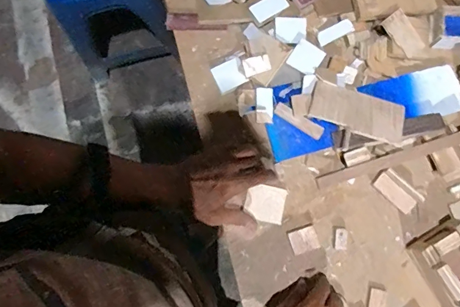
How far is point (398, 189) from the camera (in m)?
0.570
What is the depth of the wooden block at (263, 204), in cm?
59.4
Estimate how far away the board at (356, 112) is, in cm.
58.6
